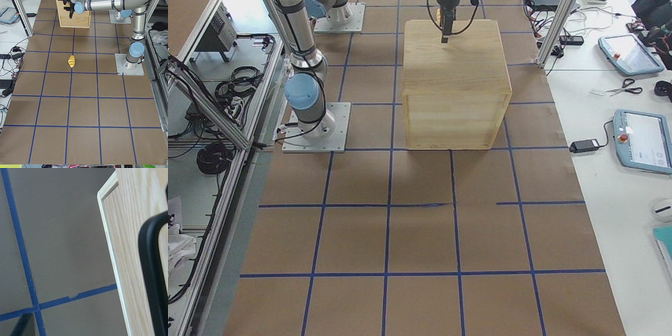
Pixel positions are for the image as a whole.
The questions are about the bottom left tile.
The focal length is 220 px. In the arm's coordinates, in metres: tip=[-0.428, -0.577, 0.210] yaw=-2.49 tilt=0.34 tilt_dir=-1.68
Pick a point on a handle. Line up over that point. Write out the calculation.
Handle: pixel (157, 295)
Going straight down, the gripper lands at: (64, 294)
Error right in the image ~ 0.023 m
Error up in the image ~ 0.020 m
Image right, in the arm's axes = (cos(yaw), sin(yaw)) = (cos(-2.49), sin(-2.49)) = (-0.795, -0.606)
Image up, in the arm's axes = (-sin(yaw), cos(yaw)) = (0.606, -0.795)
Move = error right * image right + error up * image up = 0.023 * (-0.795, -0.606) + 0.020 * (0.606, -0.795) = (-0.006, -0.030) m
New position = tip + move = (-0.428, -0.577) + (-0.006, -0.030) = (-0.434, -0.607) m
Length of the move = sqrt((-0.006)**2 + (-0.030)**2) = 0.031 m
Lined up before the move (within 0.02 m)? 0.031 >= 0.02, so no
